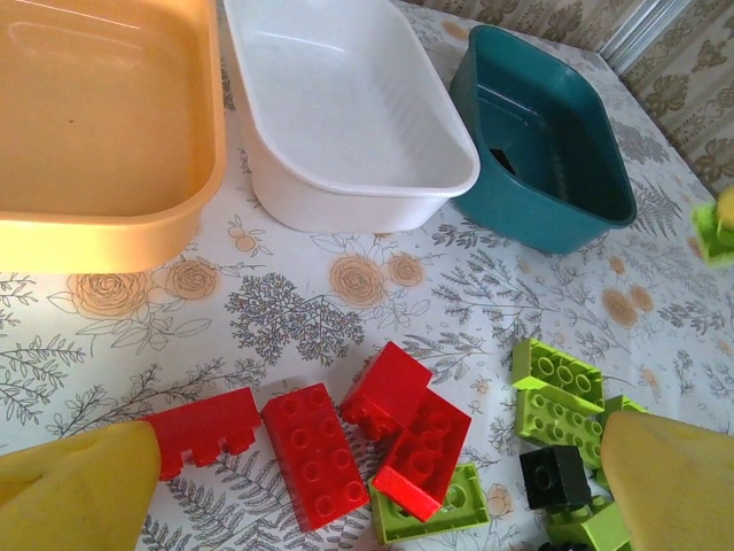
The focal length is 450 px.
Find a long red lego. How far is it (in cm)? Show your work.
Location: (218, 424)
Endpoints: (196, 402), (214, 462)
Size in the image = sqrt((214 - 196)^2 + (462 - 402)^2) = 63 px
True size ≈ 2.9 cm
Distance = focal length * true size / size in the image = 450 * 2.9 / 63 = 20.7 cm
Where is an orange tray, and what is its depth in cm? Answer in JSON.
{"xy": [112, 114], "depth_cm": 29.4}
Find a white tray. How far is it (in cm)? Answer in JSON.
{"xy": [360, 148], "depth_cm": 37.6}
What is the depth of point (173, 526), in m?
0.197
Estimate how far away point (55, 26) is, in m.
0.312
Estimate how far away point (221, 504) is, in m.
0.209
